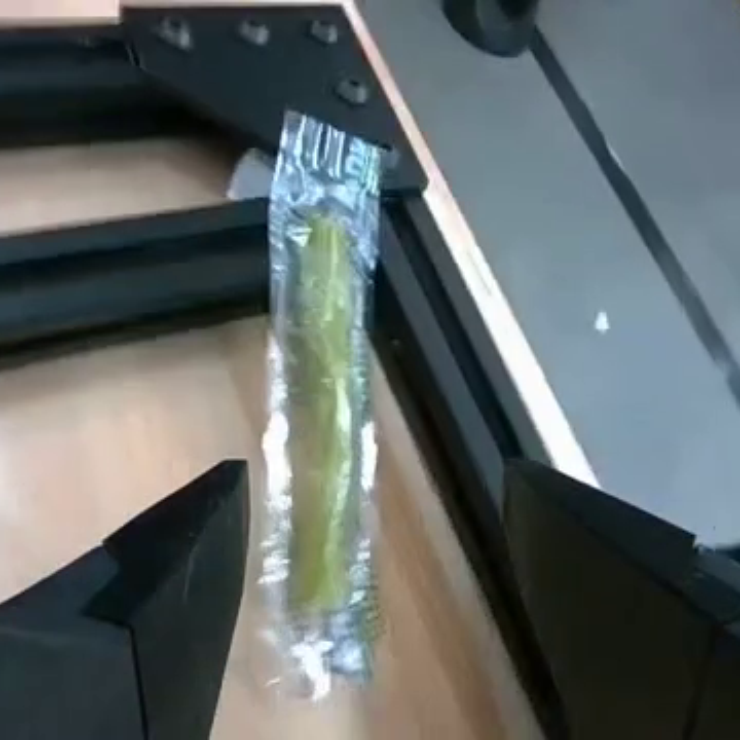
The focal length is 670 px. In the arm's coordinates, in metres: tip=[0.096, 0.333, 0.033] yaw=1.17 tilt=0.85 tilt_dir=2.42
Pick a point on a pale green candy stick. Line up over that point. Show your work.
Pale green candy stick: at (321, 391)
Where the gripper would land: (329, 527)
Gap right in the image: about -0.004 m
Gap up in the image: about 0.025 m
Image right, in the arm's axes = (cos(yaw), sin(yaw)) = (cos(1.17), sin(1.17)) = (0.390, 0.921)
Image up, in the arm's axes = (-sin(yaw), cos(yaw)) = (-0.921, 0.390)
Move = gap right * image right + gap up * image up = -0.004 * (0.390, 0.921) + 0.025 * (-0.921, 0.390) = (-0.025, 0.006) m
New position = tip + move = (0.096, 0.333) + (-0.025, 0.006) = (0.071, 0.339) m
Distance to move = sqrt((-0.025)^2 + 0.006^2) = 0.026 m
Lined up to begin with (within 0.02 m)? 0.026 >= 0.02, so no
